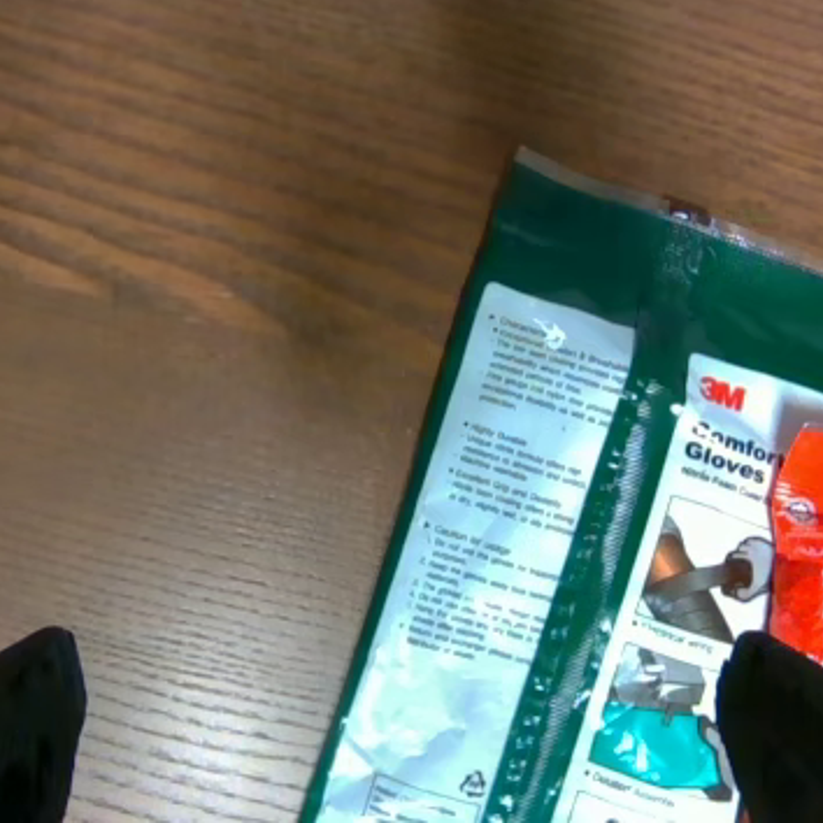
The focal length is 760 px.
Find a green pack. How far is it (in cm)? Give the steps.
Position in the image: (656, 342)
Endpoints: (410, 484), (763, 601)
Size in the image = √((763 − 410)² + (601 − 484)²) = 372 px
Real size ≈ 11.5 cm
Distance from the camera = focal length × real size / size in the image = 760 × 11.5 / 372 = 23.5 cm
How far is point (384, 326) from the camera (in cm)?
24.9
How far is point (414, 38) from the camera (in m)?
0.25
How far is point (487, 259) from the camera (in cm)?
24.8
